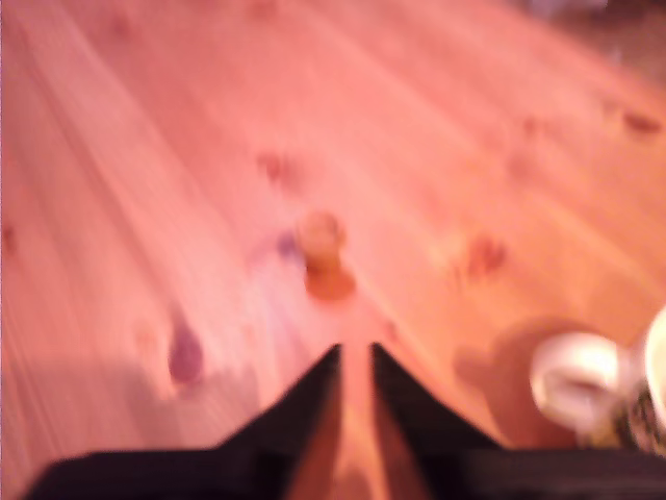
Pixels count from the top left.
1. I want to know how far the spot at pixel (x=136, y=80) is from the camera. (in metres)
About 0.394 metres from the camera.
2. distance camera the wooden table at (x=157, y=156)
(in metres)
Estimated at 0.343 metres.
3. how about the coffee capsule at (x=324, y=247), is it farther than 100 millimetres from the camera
Yes
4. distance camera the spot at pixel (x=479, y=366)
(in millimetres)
The depth is 252 millimetres.
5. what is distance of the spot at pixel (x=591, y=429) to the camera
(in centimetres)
The spot at pixel (x=591, y=429) sits about 20.9 centimetres away.
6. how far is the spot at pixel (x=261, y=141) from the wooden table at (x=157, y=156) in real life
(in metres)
That's roughly 0.076 metres.
